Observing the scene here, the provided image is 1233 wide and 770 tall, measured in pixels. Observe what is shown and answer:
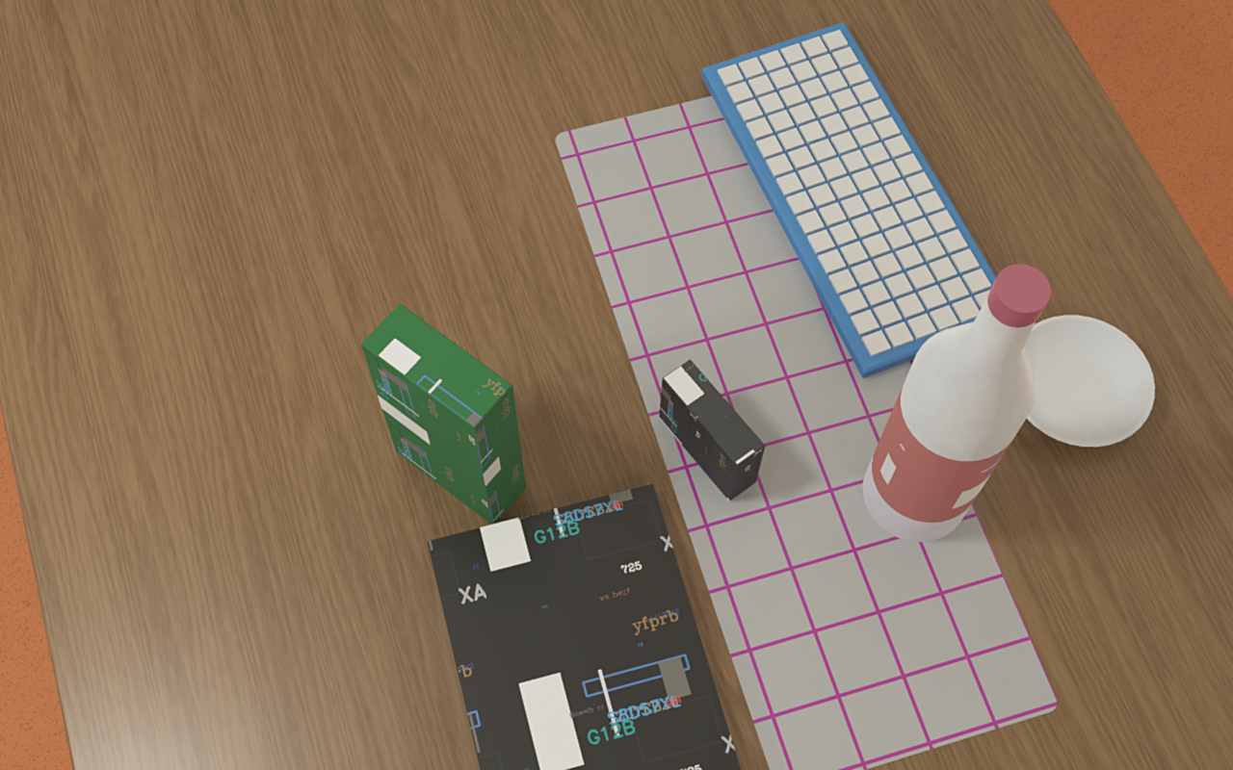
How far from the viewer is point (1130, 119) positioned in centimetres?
203.1

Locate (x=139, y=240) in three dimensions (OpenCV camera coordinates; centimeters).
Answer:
(-37.3, -11.3, 114.4)

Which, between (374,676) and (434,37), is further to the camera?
(434,37)

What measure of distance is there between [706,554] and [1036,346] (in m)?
0.300

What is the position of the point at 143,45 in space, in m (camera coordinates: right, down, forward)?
(-0.397, -0.284, 1.226)

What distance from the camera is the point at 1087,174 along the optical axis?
3.863 ft

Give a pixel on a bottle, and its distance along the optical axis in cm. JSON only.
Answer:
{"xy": [957, 413], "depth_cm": 86.5}

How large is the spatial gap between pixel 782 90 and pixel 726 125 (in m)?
0.053

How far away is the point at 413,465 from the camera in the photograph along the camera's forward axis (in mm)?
1063

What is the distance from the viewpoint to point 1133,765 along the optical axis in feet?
3.199

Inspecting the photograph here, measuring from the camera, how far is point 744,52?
1.227 m

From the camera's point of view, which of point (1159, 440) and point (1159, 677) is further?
point (1159, 440)

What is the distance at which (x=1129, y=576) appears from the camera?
1.032m

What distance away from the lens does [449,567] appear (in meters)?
1.014

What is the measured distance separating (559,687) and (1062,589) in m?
0.359

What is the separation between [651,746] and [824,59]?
22.83 inches

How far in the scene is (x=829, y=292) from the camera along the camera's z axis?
1113 millimetres

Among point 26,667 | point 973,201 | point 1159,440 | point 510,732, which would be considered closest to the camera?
point 510,732
